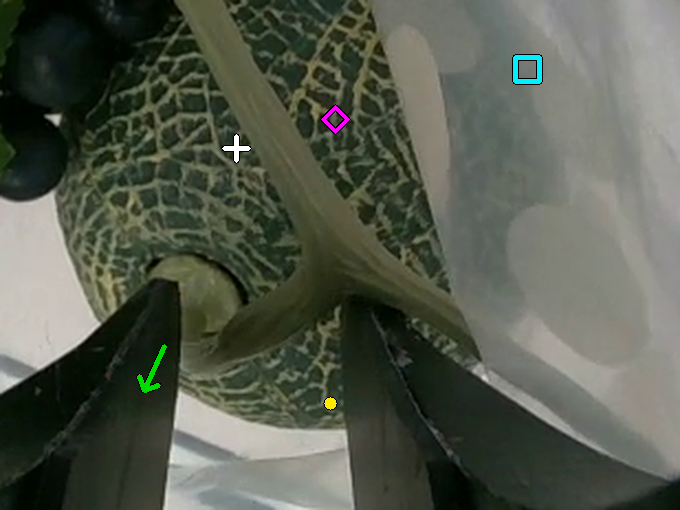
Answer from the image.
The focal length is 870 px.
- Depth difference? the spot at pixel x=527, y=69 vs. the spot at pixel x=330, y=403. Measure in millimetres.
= 96
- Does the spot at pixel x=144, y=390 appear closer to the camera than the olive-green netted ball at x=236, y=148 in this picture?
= Yes.
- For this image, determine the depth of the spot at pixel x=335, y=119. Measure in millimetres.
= 156
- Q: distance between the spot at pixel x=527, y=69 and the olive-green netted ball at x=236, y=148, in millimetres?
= 143
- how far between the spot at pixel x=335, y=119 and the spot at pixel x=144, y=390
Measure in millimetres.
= 69
